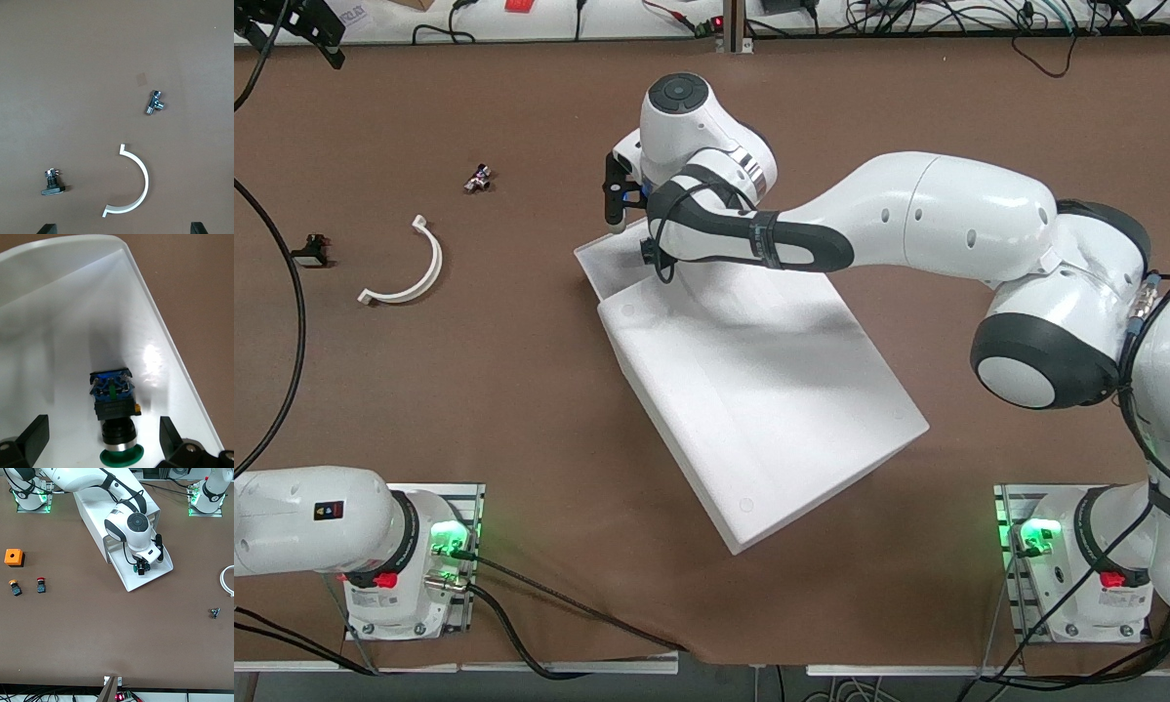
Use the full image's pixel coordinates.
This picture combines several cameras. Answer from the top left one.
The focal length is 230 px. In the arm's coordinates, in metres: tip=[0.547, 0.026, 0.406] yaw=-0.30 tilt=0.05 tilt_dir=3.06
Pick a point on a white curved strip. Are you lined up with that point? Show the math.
White curved strip: pixel (146, 179)
Going straight down, the gripper lands at: (144, 151)
Gap right in the image ≈ 0.007 m
Gap up in the image ≈ -0.070 m
Image right, in the arm's axes = (cos(yaw), sin(yaw)) = (cos(-0.30), sin(-0.30)) = (0.955, -0.296)
Image up, in the arm's axes = (-sin(yaw), cos(yaw)) = (0.296, 0.955)
Move = gap right × image right + gap up × image up = 0.007 × (0.955, -0.296) + (-0.070) × (0.296, 0.955) = (-0.014, -0.069) m
Goal = tip + move = (0.547, 0.026) + (-0.014, -0.069) = (0.533, -0.043) m
Distance to move = √((-0.014)² + (-0.069)²) = 0.070 m
Lined up (within 0.02 m)? 0.070 ≥ 0.02, so no
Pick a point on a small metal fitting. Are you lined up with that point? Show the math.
Small metal fitting: pixel (154, 103)
Going straight down, the gripper lands at: (144, 151)
Gap right in the image ≈ 0.029 m
Gap up in the image ≈ 0.116 m
Image right, in the arm's axes = (cos(yaw), sin(yaw)) = (cos(-0.30), sin(-0.30)) = (0.955, -0.296)
Image up, in the arm's axes = (-sin(yaw), cos(yaw)) = (0.296, 0.955)
Move = gap right × image right + gap up × image up = 0.029 × (0.955, -0.296) + 0.116 × (0.296, 0.955) = (0.062, 0.102) m
Goal = tip + move = (0.547, 0.026) + (0.062, 0.102) = (0.609, 0.128) m
Distance to move = √(0.062² + 0.102²) = 0.119 m
Lined up (within 0.02 m)? 0.119 ≥ 0.02, so no
